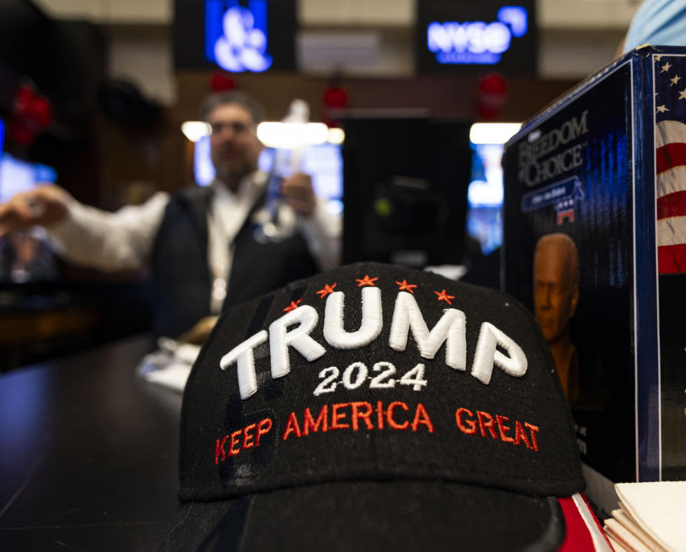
The computer monitor seen at (405, 189) is approximately 0.37m in width.
The image puts the white dress shirt seen at (146, 219) at a depth of 1.93m.
Out of the black vest seen at (195, 271) and the computer monitor seen at (405, 189), the one further from the camera is the black vest.
From the image, the width of the black vest seen at (195, 271) is estimated at 0.48m.
